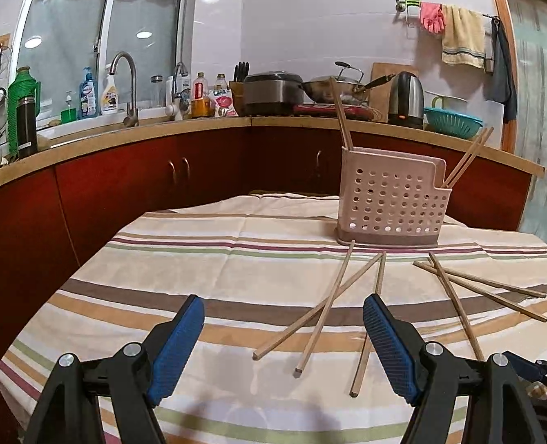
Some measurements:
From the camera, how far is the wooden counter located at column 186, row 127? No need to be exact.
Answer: Estimated at 75cm.
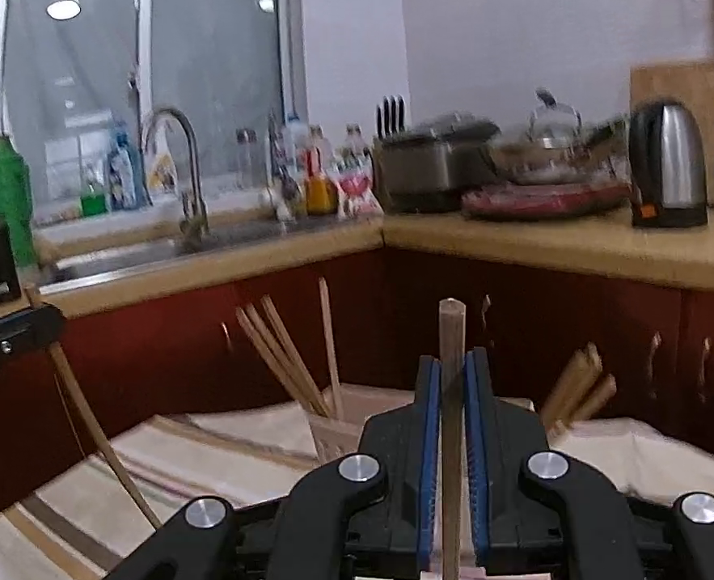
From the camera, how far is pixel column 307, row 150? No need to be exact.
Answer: Estimated at 147cm.
